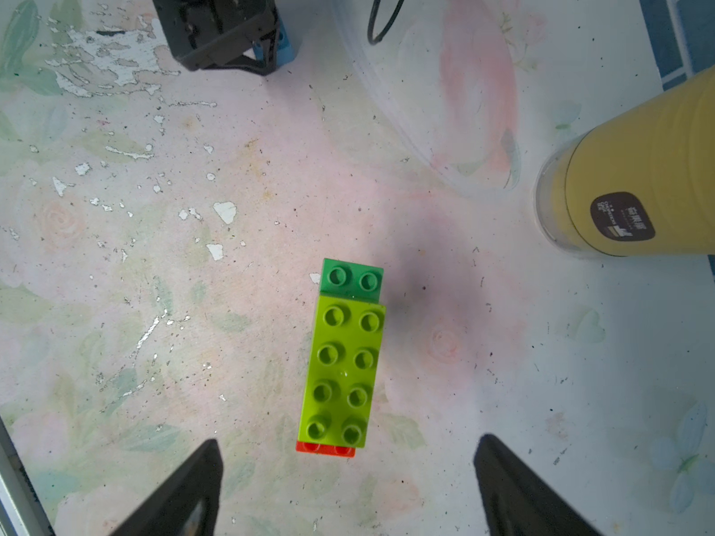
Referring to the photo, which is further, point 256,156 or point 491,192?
point 491,192

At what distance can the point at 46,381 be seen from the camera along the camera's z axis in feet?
0.834

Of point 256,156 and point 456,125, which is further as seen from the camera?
point 456,125

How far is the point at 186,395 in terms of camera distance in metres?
0.272

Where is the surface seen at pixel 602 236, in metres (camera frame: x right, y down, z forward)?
(0.195, -0.024, 0.251)

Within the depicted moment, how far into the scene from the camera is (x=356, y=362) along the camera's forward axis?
15.3 centimetres

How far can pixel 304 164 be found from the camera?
0.947 feet

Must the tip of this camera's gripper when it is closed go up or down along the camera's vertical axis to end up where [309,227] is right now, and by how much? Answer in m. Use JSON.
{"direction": "up", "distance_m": 0.089}

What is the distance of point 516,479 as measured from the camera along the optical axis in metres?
0.075

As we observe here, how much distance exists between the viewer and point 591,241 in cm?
26.4

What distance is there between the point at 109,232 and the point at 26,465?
0.209 meters

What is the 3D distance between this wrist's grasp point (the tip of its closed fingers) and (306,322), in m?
0.201

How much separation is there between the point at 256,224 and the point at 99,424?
8.82 inches

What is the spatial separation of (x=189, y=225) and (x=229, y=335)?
10.3cm

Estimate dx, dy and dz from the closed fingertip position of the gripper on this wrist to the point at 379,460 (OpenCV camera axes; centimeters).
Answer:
(2.5, 12.8, 20.7)

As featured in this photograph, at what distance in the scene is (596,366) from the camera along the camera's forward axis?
13.30 inches

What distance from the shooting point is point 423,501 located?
1.011ft

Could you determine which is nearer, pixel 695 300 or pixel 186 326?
pixel 186 326

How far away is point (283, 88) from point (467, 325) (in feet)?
0.924

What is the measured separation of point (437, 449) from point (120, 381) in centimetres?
31.3

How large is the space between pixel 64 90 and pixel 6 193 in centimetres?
9.8

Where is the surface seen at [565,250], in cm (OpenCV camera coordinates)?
(20.6, -1.6, 31.2)

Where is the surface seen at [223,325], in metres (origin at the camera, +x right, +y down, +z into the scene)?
(-0.127, 0.051, 0.277)

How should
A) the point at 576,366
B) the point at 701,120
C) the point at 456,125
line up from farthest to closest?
the point at 576,366
the point at 456,125
the point at 701,120

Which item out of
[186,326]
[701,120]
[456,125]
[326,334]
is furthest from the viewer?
[456,125]

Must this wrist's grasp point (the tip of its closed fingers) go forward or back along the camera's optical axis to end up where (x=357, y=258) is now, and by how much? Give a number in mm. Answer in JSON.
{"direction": "forward", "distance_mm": 204}

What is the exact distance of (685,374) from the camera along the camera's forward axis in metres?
0.355
